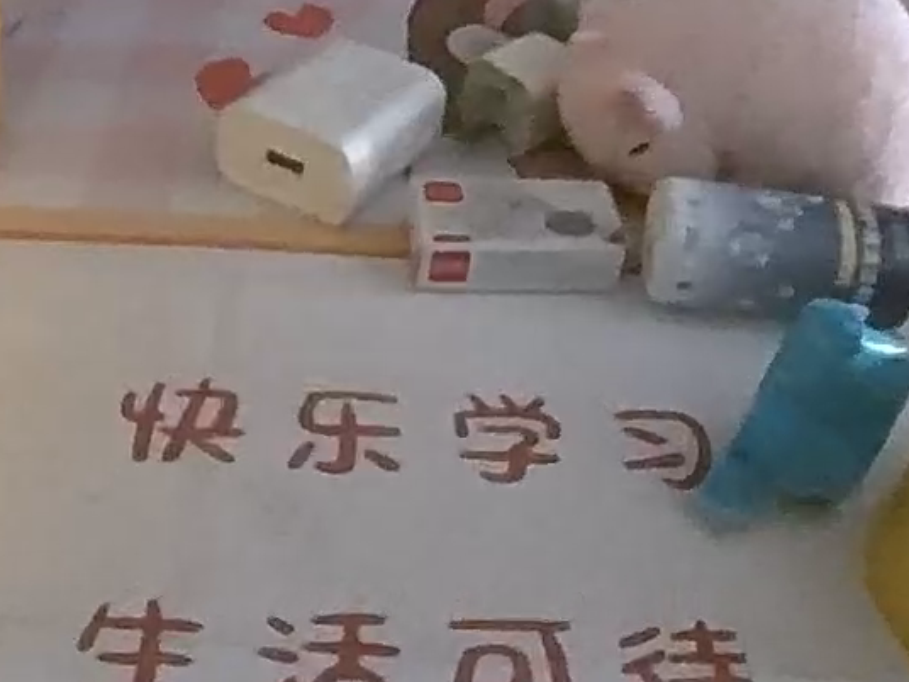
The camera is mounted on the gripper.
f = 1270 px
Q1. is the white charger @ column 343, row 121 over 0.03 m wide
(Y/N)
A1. Y.

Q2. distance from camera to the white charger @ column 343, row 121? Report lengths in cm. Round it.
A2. 33

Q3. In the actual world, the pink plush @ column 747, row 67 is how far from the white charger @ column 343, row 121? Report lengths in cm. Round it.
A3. 11

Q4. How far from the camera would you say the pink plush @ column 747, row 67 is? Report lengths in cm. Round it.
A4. 32

